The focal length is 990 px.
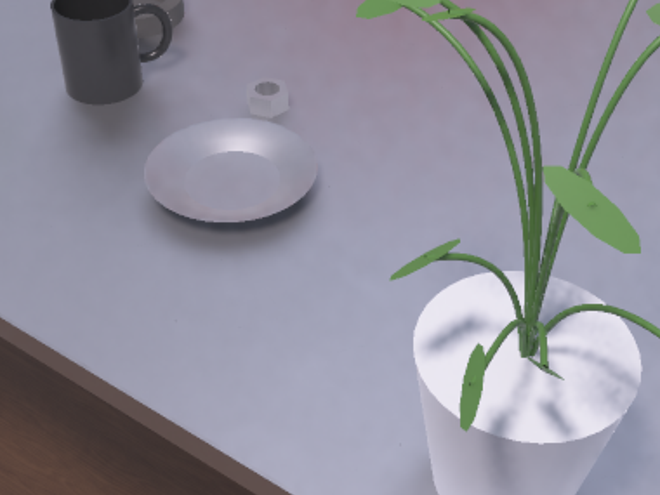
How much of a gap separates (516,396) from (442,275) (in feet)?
0.85

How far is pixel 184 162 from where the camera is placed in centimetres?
91.5

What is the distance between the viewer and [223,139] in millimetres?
937

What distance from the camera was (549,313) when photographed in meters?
0.61

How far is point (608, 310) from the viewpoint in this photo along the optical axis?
0.51m

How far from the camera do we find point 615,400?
0.56 m

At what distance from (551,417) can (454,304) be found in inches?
3.91

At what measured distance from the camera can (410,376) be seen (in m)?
0.74

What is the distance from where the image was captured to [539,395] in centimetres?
56.6

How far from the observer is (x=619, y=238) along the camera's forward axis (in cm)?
38.6

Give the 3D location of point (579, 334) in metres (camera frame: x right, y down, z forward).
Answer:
(0.152, 0.053, 0.601)

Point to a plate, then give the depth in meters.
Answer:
(230,169), 0.913 meters

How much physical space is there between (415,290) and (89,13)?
461 mm

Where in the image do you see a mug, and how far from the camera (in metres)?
[103, 44], 0.952 metres

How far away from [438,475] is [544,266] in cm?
17.8

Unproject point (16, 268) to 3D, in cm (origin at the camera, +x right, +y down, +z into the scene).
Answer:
(-25.2, 1.6, 82.1)
